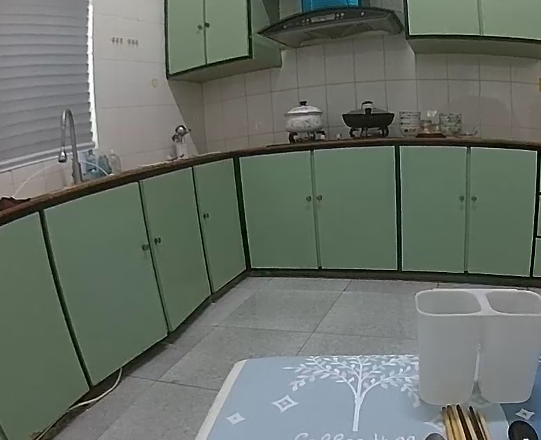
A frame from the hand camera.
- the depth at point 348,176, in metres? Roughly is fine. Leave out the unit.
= 2.24
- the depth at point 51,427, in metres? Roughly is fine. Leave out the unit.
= 1.28
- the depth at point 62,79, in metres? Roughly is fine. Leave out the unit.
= 1.96
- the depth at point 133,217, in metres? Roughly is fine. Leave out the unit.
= 1.68
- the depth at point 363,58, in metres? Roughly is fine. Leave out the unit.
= 2.58
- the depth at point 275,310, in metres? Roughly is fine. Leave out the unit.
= 2.05
